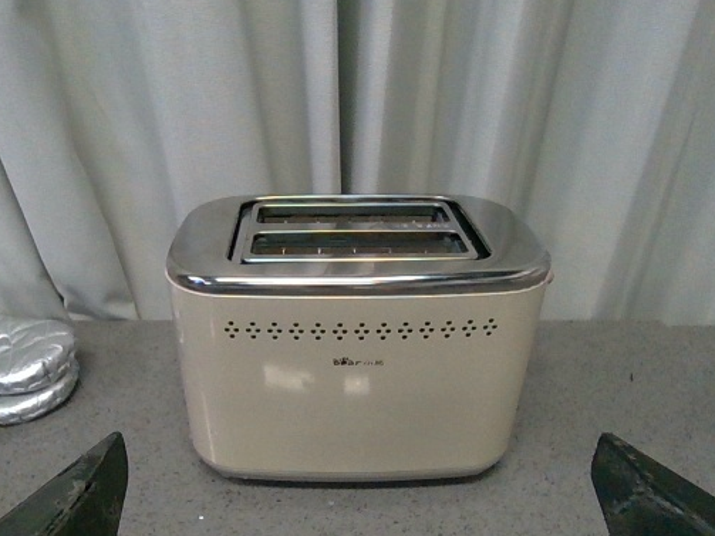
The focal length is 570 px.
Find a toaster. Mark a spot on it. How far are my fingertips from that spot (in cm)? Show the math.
Where the fingertips would meet: at (346, 448), depth ≈ 10.0 cm
Toaster: at (358, 343), depth ≈ 35.3 cm
Forward = object depth - fingertip depth = 35.3 - 10.0 = 25.3 cm
Right of the fingertips ≈ 2.7 cm
Down from the fingertips ≈ -0.9 cm
Straight-line distance = √(forward² + right² + down²) = √(25.3² + 2.7² + (-0.9)²) = 25.5 cm
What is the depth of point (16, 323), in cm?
56.3
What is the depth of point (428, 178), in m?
0.620
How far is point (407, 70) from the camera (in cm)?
54.7
